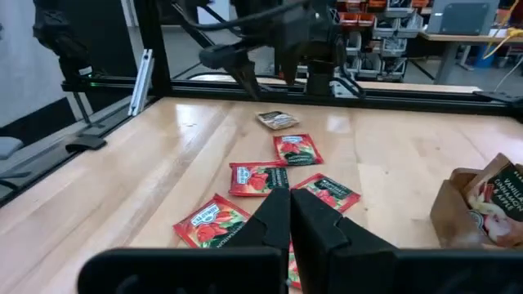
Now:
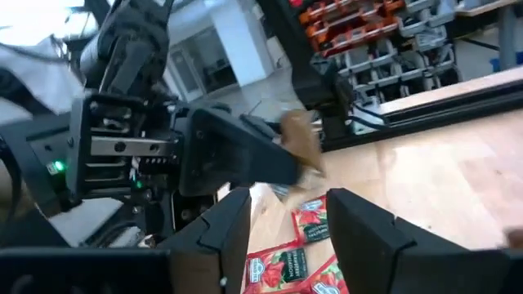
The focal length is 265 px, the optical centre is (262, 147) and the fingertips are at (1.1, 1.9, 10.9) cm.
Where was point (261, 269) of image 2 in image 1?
[247, 175]
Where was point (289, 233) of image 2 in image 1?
[272, 155]
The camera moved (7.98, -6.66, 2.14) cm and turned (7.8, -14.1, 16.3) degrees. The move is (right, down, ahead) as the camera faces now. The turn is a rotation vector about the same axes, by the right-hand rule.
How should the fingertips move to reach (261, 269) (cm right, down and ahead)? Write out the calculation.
Match in image 1: (247, 175)
Lens distortion: small
Without the rotation = (247, 175) rotated by (-7.8, 14.1, -16.3) degrees = (327, 207)
Disparity in x = 327 - 261 = 66 px
Pixels from centre = 327 - 262 = 65 px
Depth = (focal length * move right - pixels from centre * move ahead) / disparity = (265 * 7.98 - 65 * 2.14) / 66 = (2114.7 - 139.1) / 66 = 1975.6 / 66 = 29.9 cm
Right of the camera = (x - centre x) * depth / focal length = (261 - 262) * 29.9 / 265 = -0.1 cm
Down from the camera = (y - centre y) * depth / focal length = (269 - 147) * 29.9 / 265 = 13.8 cm
Offset = (right, down, depth) - fingertips = (-0.1, 13.8, 29.9) - (1.1, 1.9, 10.9) = (-1.2, 11.9, 19.0) cm
Between the fingers? no
